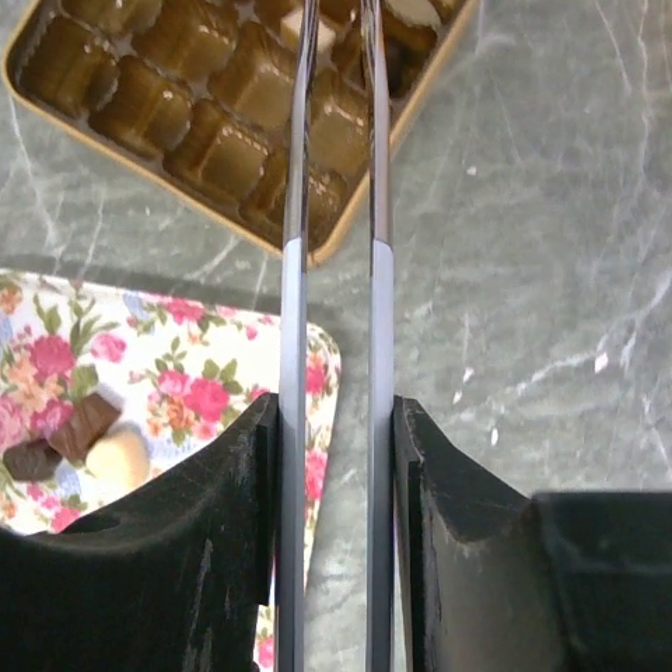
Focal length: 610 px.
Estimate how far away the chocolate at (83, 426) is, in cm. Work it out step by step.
Real size ≈ 3.8 cm
Edge pixels: (61, 455), (105, 399)
Size in the image = √((105 - 61)² + (455 - 399)²) = 71 px
Depth = focal length × real size / size in the image = 610 × 3.8 / 71 = 32.6 cm
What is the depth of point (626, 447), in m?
0.356
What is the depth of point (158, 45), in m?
0.309
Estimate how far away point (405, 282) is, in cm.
35.1
